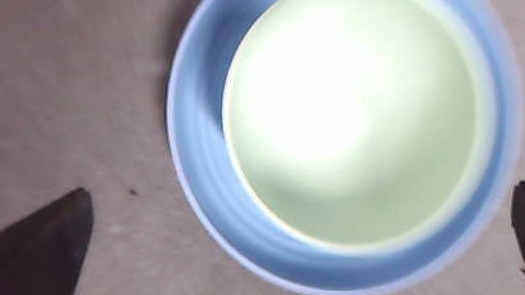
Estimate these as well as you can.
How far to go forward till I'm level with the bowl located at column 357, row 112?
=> About 204 mm along the axis.
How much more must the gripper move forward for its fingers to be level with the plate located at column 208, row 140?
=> 179 mm in the pointing direction.
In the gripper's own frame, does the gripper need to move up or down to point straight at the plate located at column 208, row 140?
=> To aim directly at the plate located at column 208, row 140, the end effector must shift, in its own frame, down.
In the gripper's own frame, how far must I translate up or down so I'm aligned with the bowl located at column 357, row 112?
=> The gripper's vertical error to the bowl located at column 357, row 112, expressed in its own frame, is 76 mm down.
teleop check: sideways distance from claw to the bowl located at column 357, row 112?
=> Roughly 30 mm to the right for the bowl located at column 357, row 112.
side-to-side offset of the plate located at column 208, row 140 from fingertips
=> Roughly 55 mm to the left.
